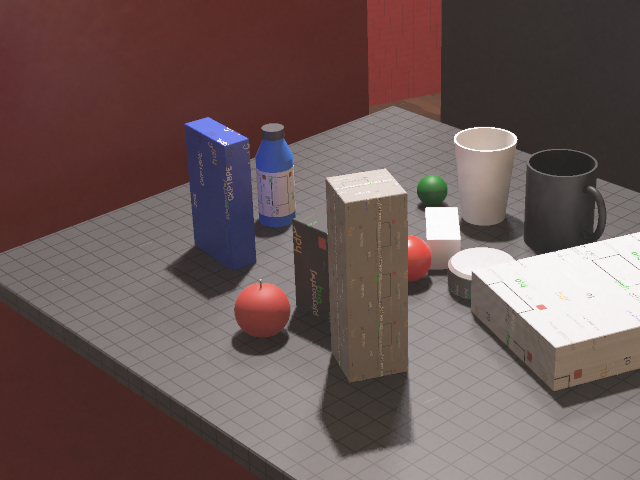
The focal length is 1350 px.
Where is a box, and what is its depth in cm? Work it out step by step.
Location: (221, 192)
Edges: (215, 121), (228, 267)
Size in pixels = sqrt((228 - 215)^2 + (267 - 121)^2) = 147 px
True size: about 18.7 cm
Distance = focal length * true size / size in pixels = 1350 * 18.7 / 147 = 171.7 cm
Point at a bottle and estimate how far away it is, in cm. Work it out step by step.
Location: (275, 178)
Edges: (272, 123), (278, 226)
Size in pixels = sqrt((278 - 272)^2 + (226 - 123)^2) = 103 px
True size: about 14.1 cm
Distance = focal length * true size / size in pixels = 1350 * 14.1 / 103 = 184.8 cm
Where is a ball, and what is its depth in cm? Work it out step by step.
Location: (432, 190)
Edges: (417, 190), (447, 190)
Size in pixels = 447 - 417 = 30 px
True size: about 4.1 cm
Distance = focal length * true size / size in pixels = 1350 * 4.1 / 30 = 184.5 cm
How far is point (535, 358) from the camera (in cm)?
147.7
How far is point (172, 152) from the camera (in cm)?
202.8
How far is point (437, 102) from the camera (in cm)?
443.3
